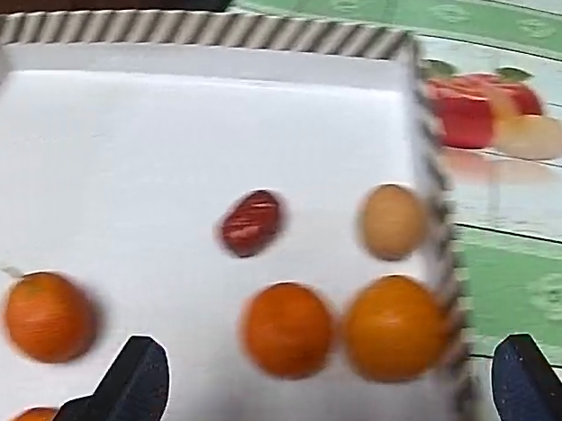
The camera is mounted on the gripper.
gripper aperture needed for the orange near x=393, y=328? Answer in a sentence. Measured across, the orange near x=393, y=328 comes to 33 millimetres.
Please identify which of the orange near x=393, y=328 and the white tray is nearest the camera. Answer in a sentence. Of the orange near x=393, y=328 and the white tray, nearest the camera position is the orange.
